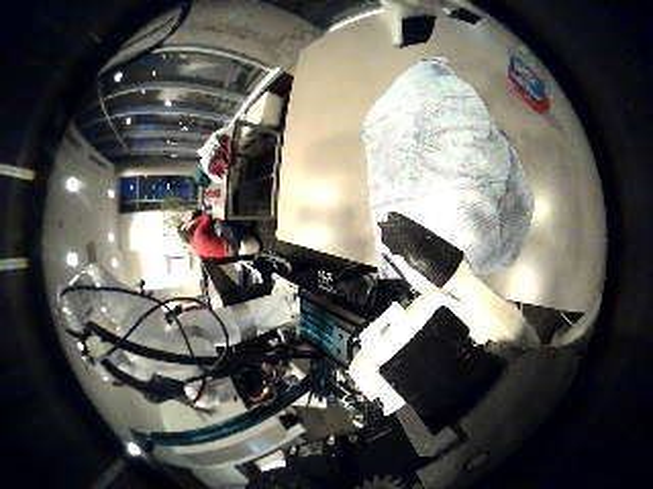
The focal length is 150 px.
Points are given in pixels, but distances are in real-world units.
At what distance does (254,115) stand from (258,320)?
2.310 m

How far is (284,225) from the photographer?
1.715ft

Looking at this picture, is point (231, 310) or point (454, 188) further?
point (231, 310)

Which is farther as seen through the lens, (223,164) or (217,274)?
(223,164)

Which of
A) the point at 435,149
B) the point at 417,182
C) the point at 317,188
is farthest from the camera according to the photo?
the point at 317,188

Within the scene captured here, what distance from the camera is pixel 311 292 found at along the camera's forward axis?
37.5cm

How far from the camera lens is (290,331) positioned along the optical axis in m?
0.408

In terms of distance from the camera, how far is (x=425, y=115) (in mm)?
177

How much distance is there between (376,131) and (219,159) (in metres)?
1.502

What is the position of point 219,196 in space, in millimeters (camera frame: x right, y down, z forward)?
(-1063, -453, 1337)

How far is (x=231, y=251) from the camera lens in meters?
1.819

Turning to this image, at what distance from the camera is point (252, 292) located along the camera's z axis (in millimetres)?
613

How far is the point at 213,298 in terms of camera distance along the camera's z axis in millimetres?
567

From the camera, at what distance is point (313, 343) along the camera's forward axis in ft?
1.250

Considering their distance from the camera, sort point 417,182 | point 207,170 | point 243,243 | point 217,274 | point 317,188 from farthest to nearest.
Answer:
point 243,243 → point 207,170 → point 217,274 → point 317,188 → point 417,182

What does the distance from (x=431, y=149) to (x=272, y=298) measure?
19.21 inches

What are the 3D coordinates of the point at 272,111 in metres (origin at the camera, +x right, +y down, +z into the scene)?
(-0.630, -1.574, 1.444)

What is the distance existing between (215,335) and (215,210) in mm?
1709

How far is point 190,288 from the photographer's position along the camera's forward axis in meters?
4.380

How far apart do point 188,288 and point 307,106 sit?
6642 millimetres

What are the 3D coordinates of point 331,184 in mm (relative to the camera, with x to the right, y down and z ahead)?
(17, -144, 376)

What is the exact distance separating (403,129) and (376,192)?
5.12 inches

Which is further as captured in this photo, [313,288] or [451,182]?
[313,288]
